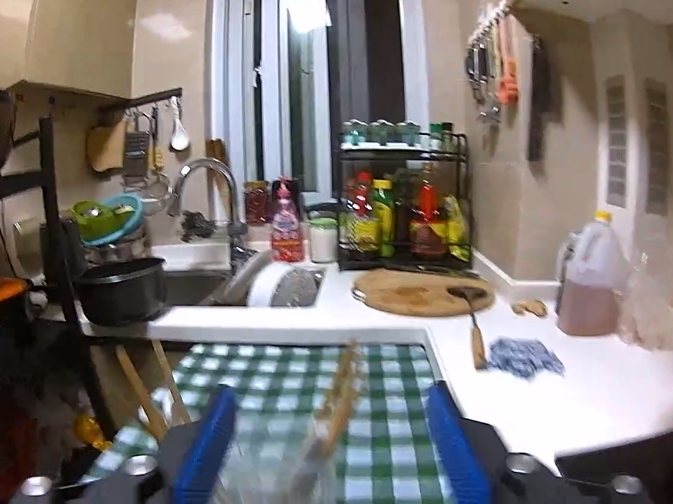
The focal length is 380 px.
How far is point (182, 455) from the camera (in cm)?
8.3
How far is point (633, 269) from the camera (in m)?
0.56
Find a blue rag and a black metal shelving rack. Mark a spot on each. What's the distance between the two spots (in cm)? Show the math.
Blue rag: pixel (520, 357), depth ≈ 53.5 cm
Black metal shelving rack: pixel (383, 160), depth ≈ 112.3 cm
Offset in the image plane ≈ 53.9 cm
Depth offset = 112.3 - 53.5 = 58.8 cm
Straight-line distance = sqrt(offset in the image plane^2 + depth offset^2) = sqrt(53.9^2 + 58.8^2) = 79.8 cm
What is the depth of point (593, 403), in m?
0.43
